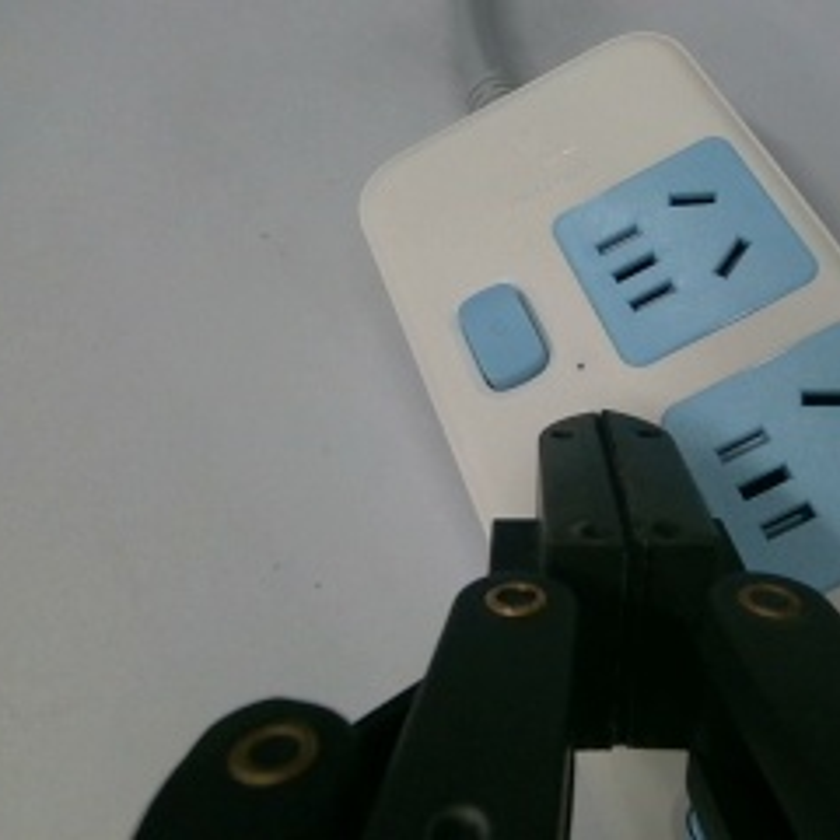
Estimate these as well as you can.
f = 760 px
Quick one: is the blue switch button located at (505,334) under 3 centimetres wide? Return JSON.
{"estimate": true}
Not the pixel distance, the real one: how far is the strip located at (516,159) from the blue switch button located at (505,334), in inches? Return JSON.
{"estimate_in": 1.5}
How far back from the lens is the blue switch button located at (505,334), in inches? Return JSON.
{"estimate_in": 5.0}
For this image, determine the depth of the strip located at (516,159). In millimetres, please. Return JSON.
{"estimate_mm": 141}
